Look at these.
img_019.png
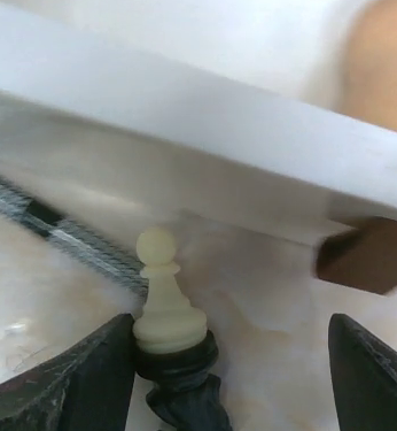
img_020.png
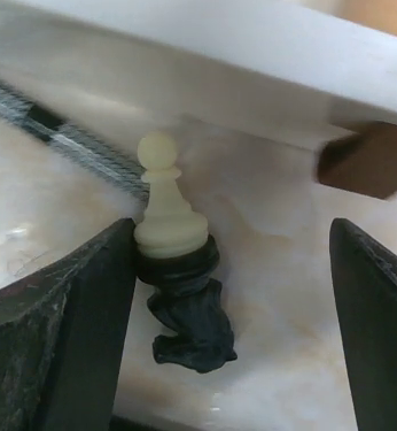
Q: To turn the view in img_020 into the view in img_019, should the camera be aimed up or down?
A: Up
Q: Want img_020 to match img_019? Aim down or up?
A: Up
